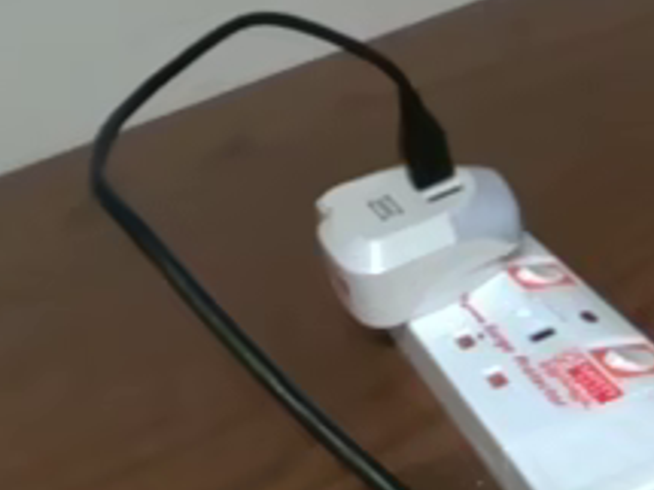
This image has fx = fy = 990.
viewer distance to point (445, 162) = 36 centimetres
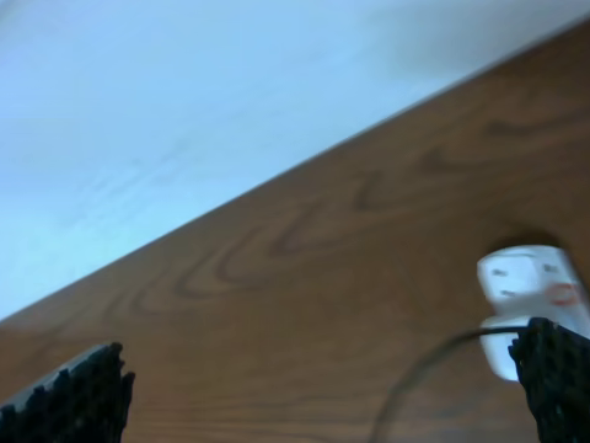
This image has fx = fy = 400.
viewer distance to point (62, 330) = 80 centimetres
